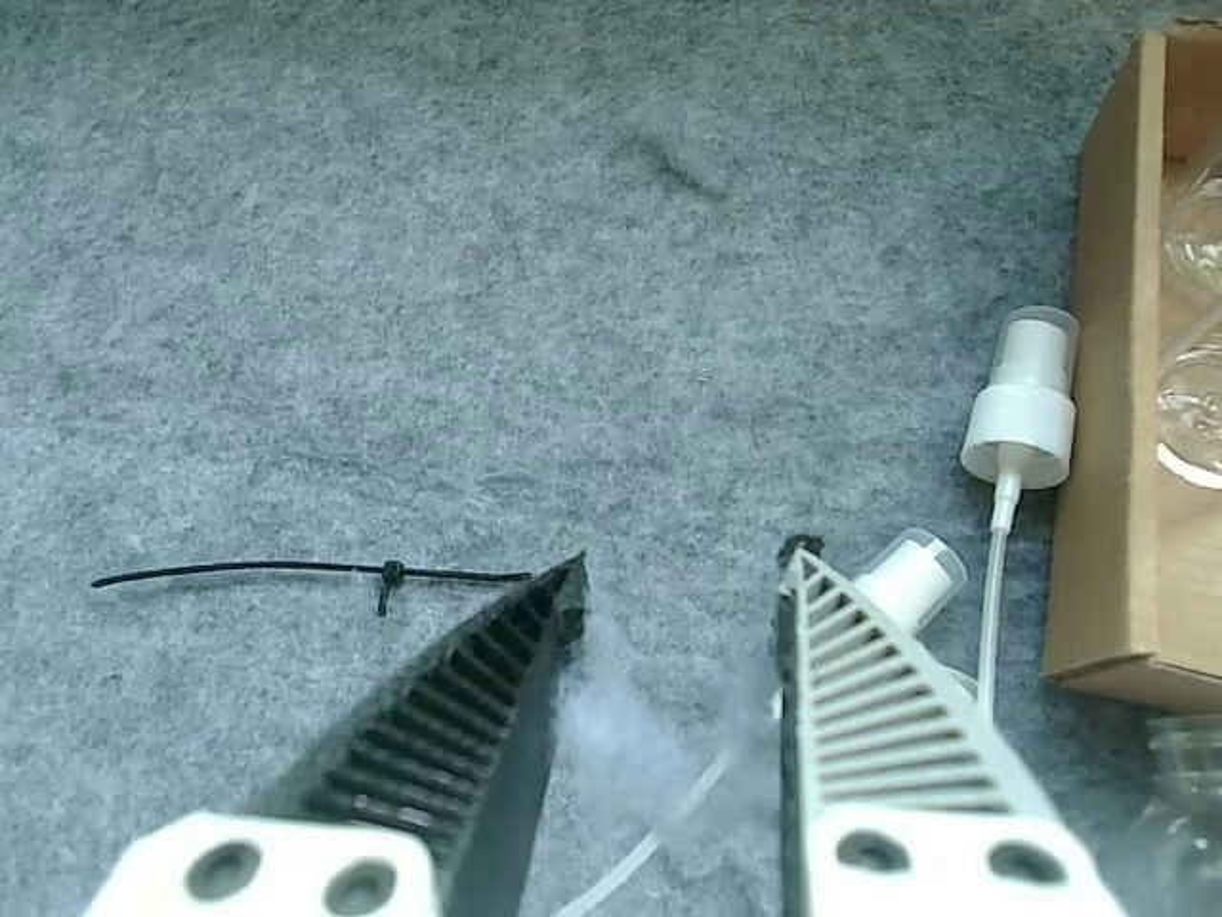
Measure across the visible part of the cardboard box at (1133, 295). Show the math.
Real size ≈ 15.3 cm
Endpoints: (1133, 50), (1133, 700)
Apparent size = 700 − 50 = 650 px
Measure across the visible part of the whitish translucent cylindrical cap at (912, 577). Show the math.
Real size ≈ 1.7 cm
Endpoints: (884, 550), (942, 606)
Apparent size = √((942 − 884)² + (606 − 550)²) = 81 px
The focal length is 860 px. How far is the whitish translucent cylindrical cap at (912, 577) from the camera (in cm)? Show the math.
Depth = focal length × real size / apparent size = 860 × 1.7 / 81 = 18.0 cm
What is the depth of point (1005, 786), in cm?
8.2
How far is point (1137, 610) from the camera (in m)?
0.157
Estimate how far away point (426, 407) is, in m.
0.231
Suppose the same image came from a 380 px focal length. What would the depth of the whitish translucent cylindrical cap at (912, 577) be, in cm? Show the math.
Depth = focal length × real size / apparent size = 380 × 1.7 / 81 = 8.0 cm
